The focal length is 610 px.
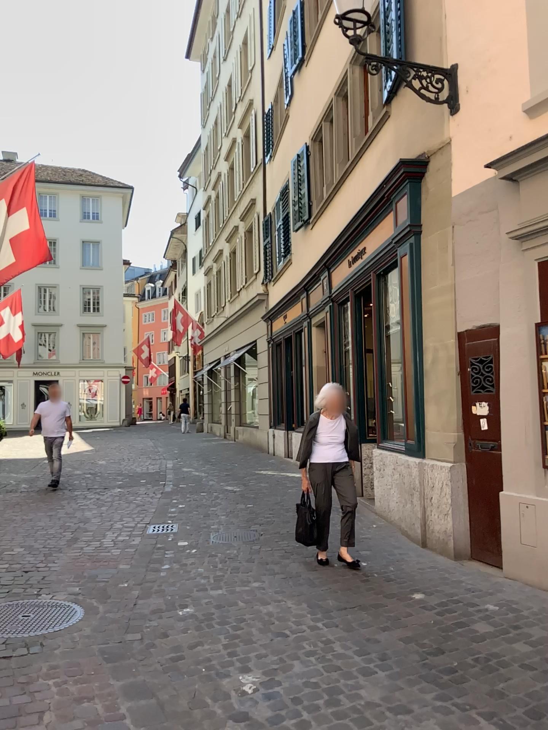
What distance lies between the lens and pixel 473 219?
4824 mm

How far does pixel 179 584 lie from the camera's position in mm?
4539

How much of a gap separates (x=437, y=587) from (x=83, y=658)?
7.83ft

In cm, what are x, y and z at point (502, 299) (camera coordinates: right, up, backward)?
(171, 48, -458)

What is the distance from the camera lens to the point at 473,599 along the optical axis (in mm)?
4000

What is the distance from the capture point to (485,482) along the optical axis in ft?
15.5

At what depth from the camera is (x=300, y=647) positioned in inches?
134

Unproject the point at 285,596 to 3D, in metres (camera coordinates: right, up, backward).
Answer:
(0.07, -1.62, -4.23)

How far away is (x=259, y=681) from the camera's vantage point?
3025 mm

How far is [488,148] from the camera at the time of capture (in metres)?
4.76

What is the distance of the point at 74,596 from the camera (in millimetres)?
4301

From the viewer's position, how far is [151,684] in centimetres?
304

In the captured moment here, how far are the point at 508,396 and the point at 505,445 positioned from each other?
1.19 feet

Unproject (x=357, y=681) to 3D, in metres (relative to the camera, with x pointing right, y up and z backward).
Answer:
(0.40, -1.56, -2.97)
